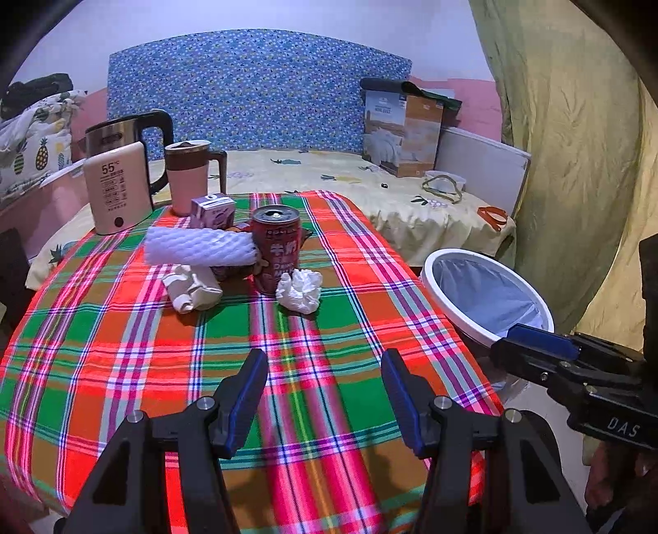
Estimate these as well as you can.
### Could you tell me whether the tissue at (298, 293) would fit into a gap 0.02 m wide? True or false?
false

### Need depth of the tissue at (298, 293) from the camera. I need it in metres.
0.237 m

### Estimate the distance from the camera to the cream kettle at (126, 189). I need it in metres.
0.327 m

